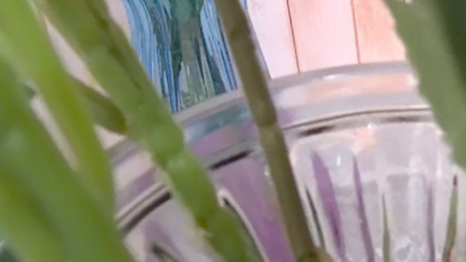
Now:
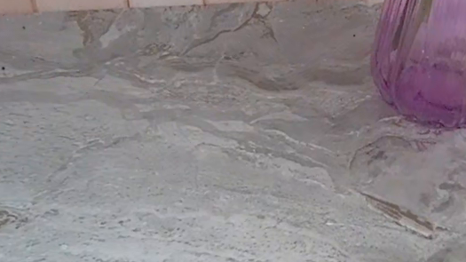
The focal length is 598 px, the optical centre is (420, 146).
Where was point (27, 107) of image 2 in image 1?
out of view
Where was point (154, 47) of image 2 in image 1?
out of view
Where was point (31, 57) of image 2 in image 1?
out of view
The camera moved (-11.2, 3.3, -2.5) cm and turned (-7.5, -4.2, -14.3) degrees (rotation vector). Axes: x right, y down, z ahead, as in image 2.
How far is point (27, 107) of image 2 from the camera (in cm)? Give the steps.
Same point in image 1: out of view, so can't triangulate
Depth by eye ≈ 36.9 cm
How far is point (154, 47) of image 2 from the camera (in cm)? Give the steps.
Same point in image 1: out of view, so can't triangulate
Depth by eye ≈ 44.2 cm
